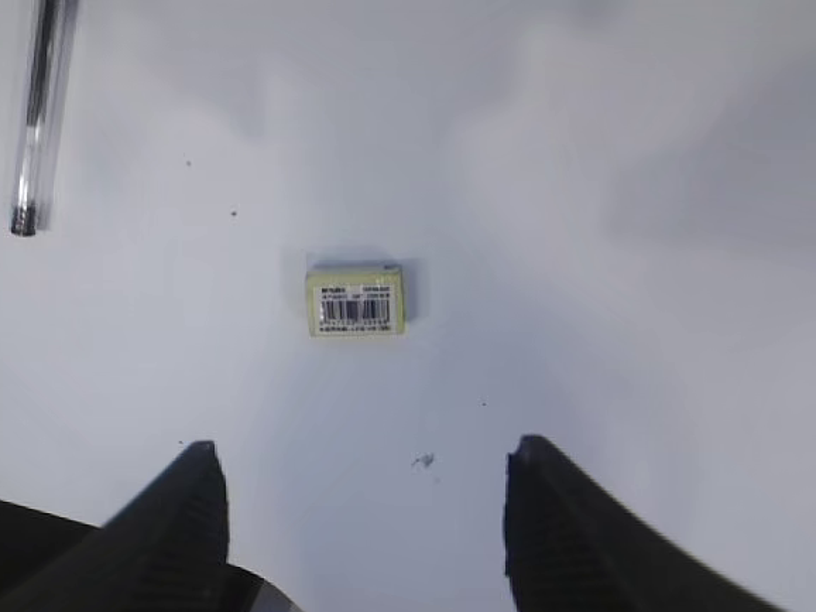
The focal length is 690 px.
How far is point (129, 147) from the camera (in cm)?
23.0
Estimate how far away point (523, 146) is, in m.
0.218
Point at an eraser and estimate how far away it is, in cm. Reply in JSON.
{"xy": [357, 303], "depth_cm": 22.9}
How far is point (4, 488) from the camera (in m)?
0.284
